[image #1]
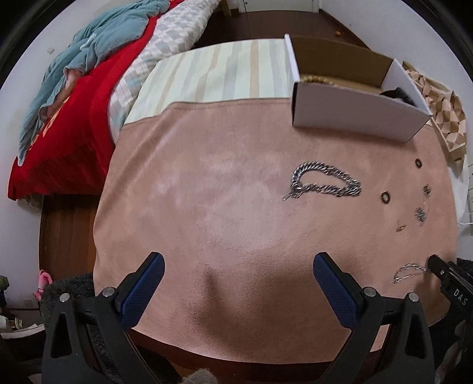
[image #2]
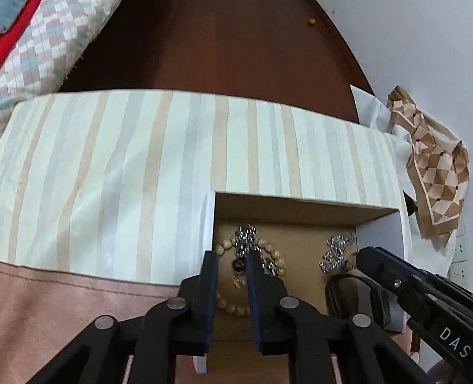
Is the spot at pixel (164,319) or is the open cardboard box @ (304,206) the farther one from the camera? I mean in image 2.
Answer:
Of the spot at pixel (164,319) and the open cardboard box @ (304,206), the more distant from the viewpoint is the open cardboard box @ (304,206).
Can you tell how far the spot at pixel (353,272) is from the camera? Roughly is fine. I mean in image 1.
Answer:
The distance from the camera to the spot at pixel (353,272) is 6 in.
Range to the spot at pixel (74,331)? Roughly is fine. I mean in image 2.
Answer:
The spot at pixel (74,331) has a depth from the camera of 6 in.
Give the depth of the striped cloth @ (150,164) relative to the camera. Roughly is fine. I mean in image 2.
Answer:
The striped cloth @ (150,164) sits 9 in from the camera.
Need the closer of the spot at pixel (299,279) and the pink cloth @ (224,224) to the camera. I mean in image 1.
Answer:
In the comparison between the spot at pixel (299,279) and the pink cloth @ (224,224), the closer to the camera is the spot at pixel (299,279).
